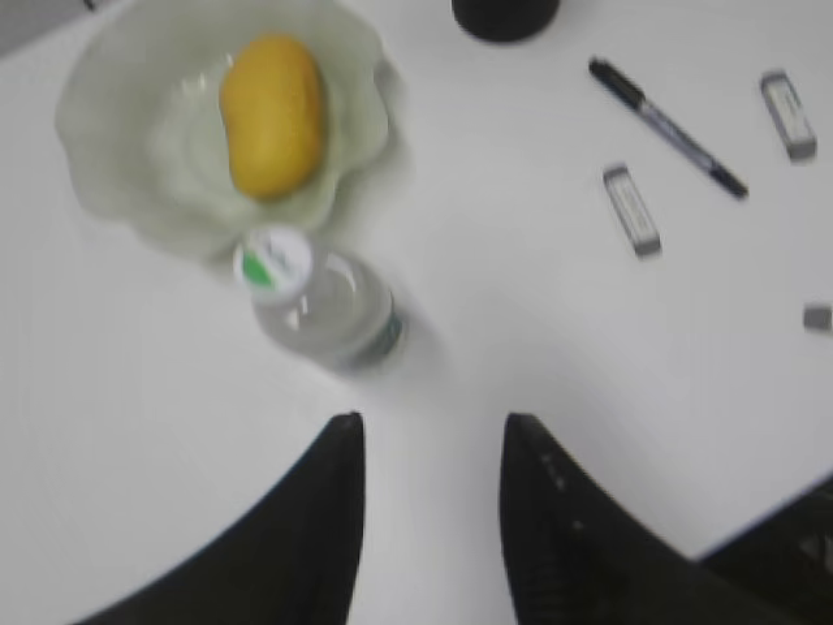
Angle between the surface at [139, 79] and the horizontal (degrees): 60 deg
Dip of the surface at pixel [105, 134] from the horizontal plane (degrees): 56 deg
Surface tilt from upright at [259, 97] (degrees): 82 deg
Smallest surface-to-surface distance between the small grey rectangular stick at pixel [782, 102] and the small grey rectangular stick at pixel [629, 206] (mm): 94 mm
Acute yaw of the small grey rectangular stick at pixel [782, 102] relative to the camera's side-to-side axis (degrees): 77 deg
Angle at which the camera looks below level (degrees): 75 deg
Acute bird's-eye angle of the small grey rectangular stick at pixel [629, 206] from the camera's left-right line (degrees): 71 deg
